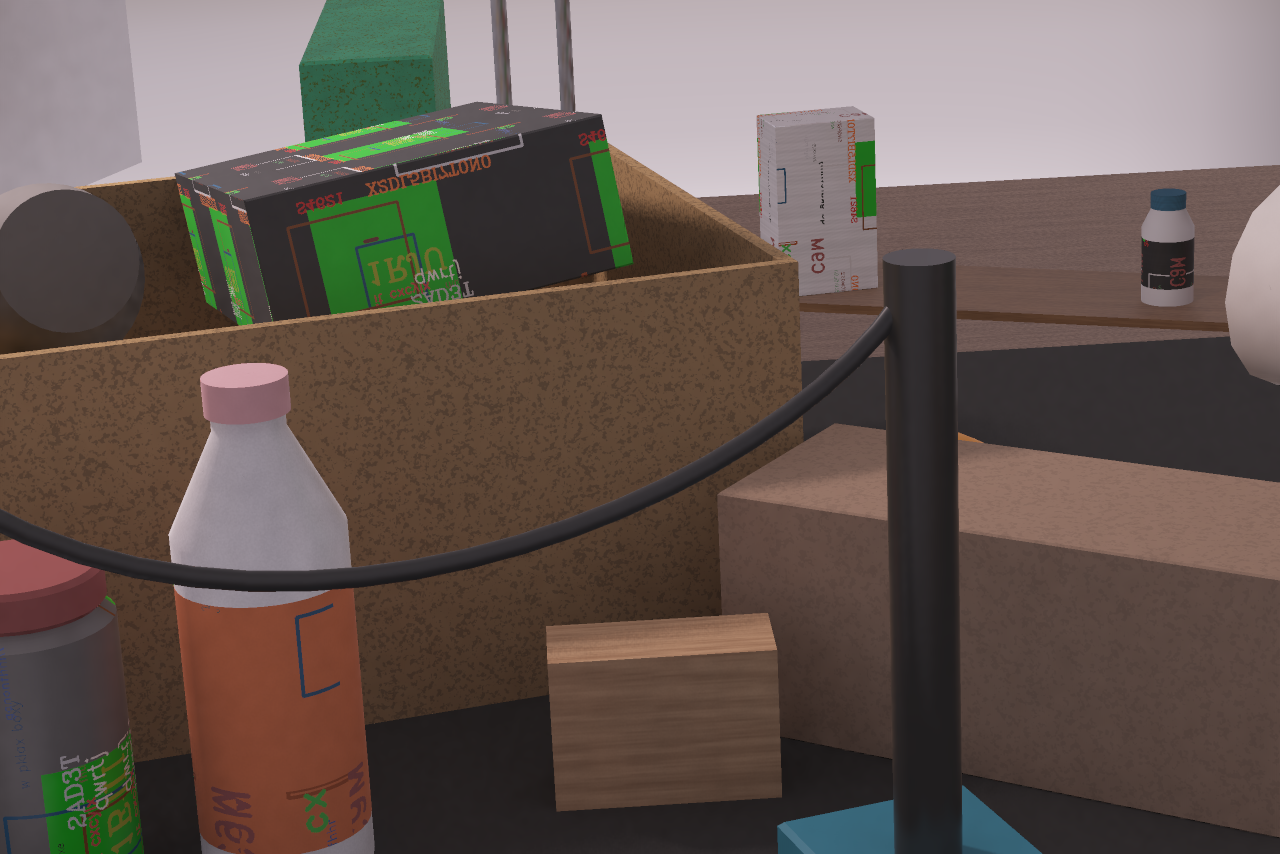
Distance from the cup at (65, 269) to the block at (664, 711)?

~0.343 m.

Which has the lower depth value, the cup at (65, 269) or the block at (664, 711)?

The block.

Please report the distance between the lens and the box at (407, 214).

~1.093 m.

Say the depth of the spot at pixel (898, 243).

~5.252 m.

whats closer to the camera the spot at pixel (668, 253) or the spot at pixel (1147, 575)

The spot at pixel (1147, 575).

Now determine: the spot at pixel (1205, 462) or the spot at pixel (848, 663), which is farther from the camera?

The spot at pixel (1205, 462).

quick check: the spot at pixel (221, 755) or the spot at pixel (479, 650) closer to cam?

The spot at pixel (221, 755).

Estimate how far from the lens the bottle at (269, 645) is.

~0.924 m.

